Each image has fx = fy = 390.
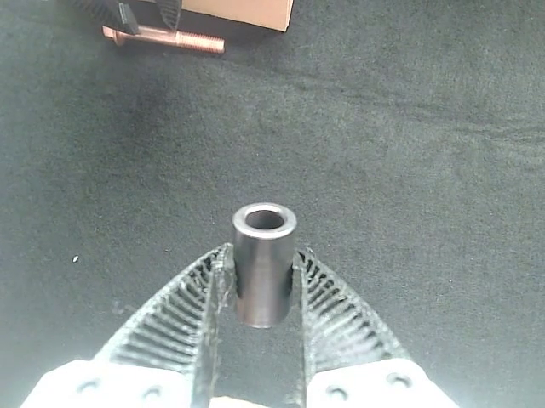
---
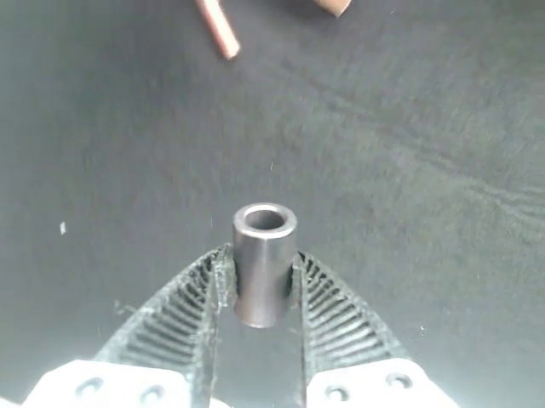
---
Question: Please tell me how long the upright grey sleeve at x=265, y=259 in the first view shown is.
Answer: Measured end to end, the upright grey sleeve at x=265, y=259 in the first view shown is approximately 4.1 cm.

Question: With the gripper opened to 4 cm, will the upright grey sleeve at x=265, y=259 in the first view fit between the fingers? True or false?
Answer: true

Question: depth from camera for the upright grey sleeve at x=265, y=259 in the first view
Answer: The distance from the camera to the upright grey sleeve at x=265, y=259 in the first view is 11.7 cm.

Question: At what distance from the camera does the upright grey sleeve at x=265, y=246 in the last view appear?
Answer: Looking through the camera, the upright grey sleeve at x=265, y=246 in the last view is about 11.5 cm away.

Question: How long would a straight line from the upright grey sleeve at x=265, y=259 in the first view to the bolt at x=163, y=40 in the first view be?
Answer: The estimated distance from the bolt at x=163, y=40 in the first view to the upright grey sleeve at x=265, y=259 in the first view is 20.3 cm.

